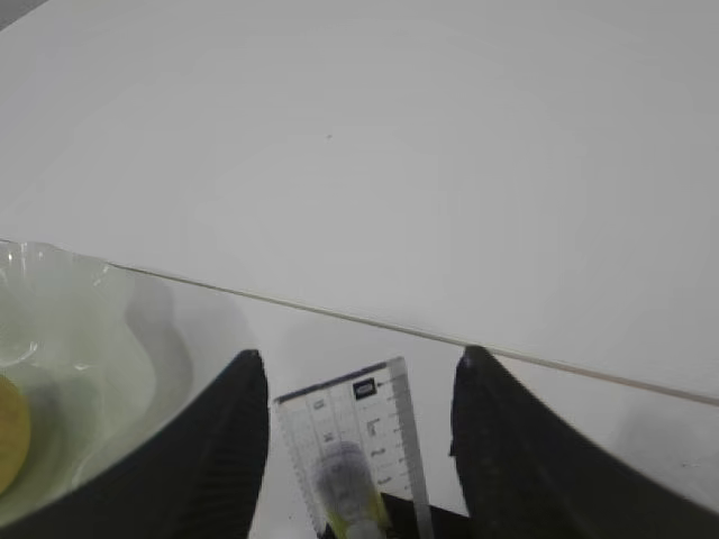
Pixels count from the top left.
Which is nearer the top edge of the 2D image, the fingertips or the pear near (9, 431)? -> The fingertips are nearer the top of the 2D image than the pear near (9, 431).
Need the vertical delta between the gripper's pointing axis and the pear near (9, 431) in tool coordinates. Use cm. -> Move 11.9 centimetres down.
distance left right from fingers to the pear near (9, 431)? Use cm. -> Maybe 16.6 centimetres left.
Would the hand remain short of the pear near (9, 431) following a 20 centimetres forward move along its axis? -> nope
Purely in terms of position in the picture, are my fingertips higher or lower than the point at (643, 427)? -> The fingertips are higher in the picture.
